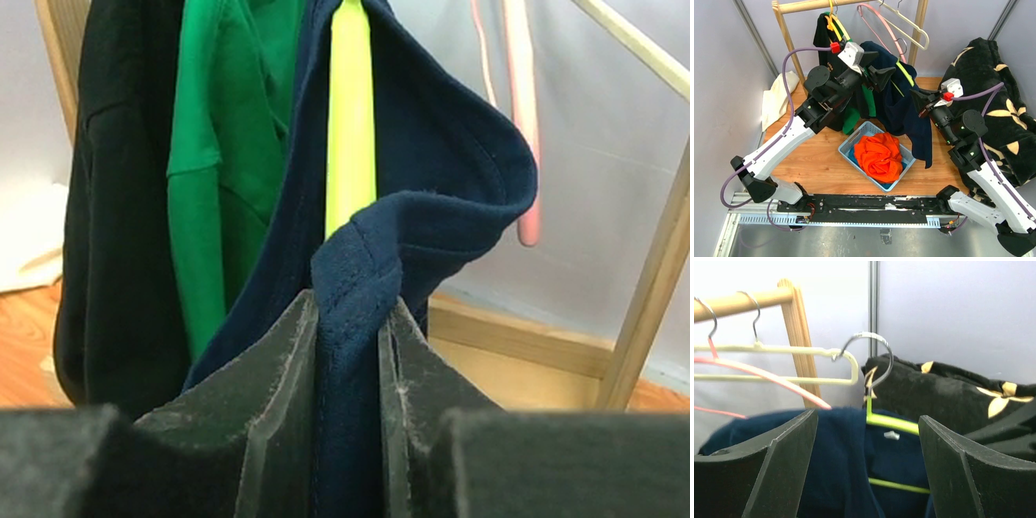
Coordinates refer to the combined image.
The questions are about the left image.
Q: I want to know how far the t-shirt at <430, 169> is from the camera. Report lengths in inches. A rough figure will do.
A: Maybe 8 inches.
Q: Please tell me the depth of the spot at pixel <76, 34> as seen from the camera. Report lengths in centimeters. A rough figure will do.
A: Close to 53 centimeters.
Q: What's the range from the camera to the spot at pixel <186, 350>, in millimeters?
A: I'd estimate 341 millimeters.
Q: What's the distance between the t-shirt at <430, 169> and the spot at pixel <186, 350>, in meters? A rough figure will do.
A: About 0.20 meters.
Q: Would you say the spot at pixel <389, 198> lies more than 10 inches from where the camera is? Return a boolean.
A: false
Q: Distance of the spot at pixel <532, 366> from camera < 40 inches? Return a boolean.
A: true
